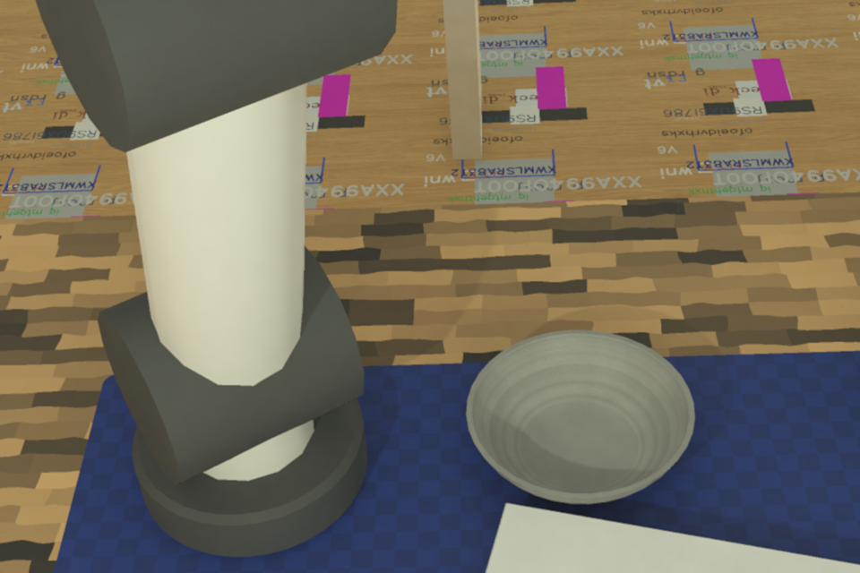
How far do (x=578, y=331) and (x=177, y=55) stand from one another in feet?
1.320

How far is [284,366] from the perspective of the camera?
69.8 centimetres

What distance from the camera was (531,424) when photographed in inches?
31.67

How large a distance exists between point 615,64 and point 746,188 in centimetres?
38.1

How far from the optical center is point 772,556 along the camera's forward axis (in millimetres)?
702

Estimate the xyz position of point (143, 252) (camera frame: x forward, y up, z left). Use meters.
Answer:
(0.636, 0.016, 0.130)

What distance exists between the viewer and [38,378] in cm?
86.3

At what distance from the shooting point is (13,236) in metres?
0.968

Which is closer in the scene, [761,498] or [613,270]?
[761,498]

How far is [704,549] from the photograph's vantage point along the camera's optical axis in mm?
708

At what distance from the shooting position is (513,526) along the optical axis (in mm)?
725

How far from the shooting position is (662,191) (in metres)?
2.083

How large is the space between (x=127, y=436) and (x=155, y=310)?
18.5 cm

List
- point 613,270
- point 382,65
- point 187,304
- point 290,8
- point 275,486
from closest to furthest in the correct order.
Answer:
point 290,8, point 187,304, point 275,486, point 613,270, point 382,65

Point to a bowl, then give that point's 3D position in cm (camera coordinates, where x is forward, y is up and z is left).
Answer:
(580,415), at (80.7, -7.5, -8.7)

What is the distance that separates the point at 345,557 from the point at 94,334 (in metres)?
0.248

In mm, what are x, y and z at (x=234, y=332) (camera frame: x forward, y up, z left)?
(648, -21, 91)

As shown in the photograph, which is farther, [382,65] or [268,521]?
[382,65]
